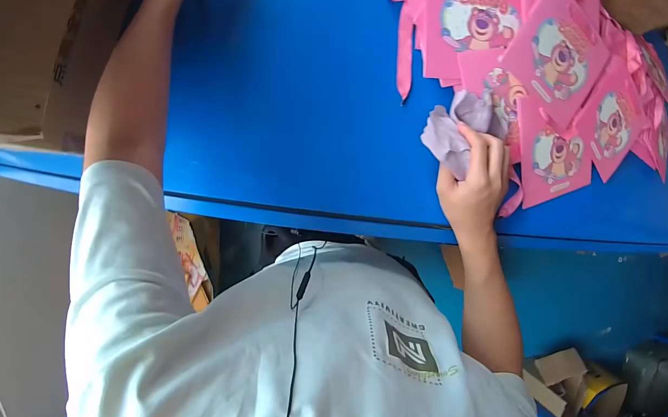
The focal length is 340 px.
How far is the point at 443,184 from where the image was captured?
41.0 cm

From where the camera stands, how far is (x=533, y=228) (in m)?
0.483

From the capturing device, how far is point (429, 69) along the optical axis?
1.286ft

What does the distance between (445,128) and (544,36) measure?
7.80 inches

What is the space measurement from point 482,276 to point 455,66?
27.6 cm

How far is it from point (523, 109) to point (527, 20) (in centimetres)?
12.7

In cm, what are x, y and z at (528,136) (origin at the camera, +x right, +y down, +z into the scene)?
(27.9, -10.1, 41.6)

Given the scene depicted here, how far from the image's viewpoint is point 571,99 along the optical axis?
0.394 metres

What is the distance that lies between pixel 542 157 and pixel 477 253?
0.625ft

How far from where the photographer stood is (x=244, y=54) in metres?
0.401

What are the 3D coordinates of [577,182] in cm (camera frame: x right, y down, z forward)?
(41.2, -3.8, 45.9)

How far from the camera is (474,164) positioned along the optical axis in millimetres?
362

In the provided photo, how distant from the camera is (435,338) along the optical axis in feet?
1.052

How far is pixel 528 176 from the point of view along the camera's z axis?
43.8 cm

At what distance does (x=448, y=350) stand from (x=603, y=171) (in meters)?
0.453

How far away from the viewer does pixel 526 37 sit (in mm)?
344

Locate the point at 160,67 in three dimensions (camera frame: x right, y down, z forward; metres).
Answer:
(-0.178, -0.139, 0.285)
